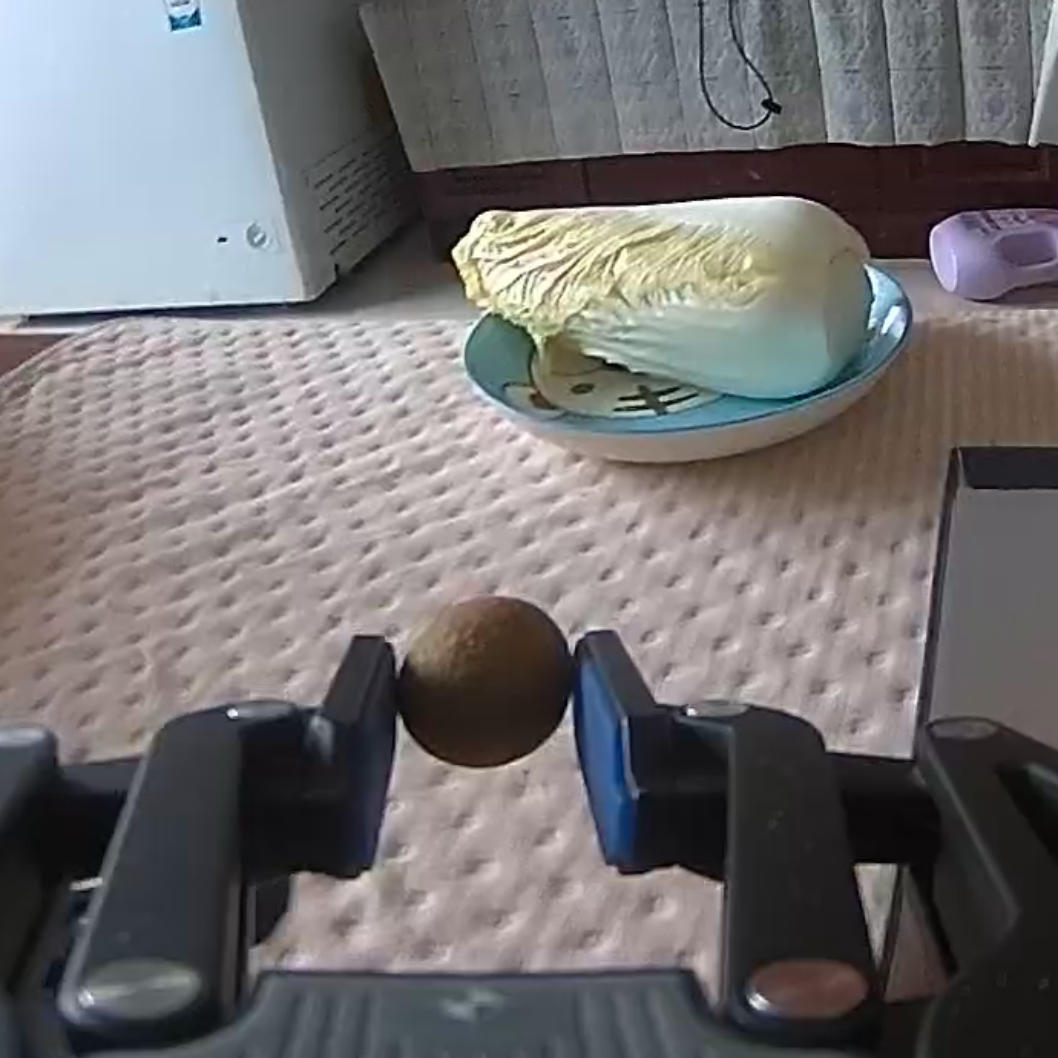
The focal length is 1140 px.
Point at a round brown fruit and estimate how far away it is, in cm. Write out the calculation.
Location: (485, 680)
Edge pixels: (486, 595), (486, 768)
Size in pixels = 768 - 595 = 173 px
True size ≈ 2.2 cm
Depth = focal length × true size / size in pixels = 1140 × 2.2 / 173 = 14.5 cm
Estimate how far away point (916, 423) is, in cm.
45.3
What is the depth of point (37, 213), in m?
2.15
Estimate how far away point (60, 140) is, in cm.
203.2
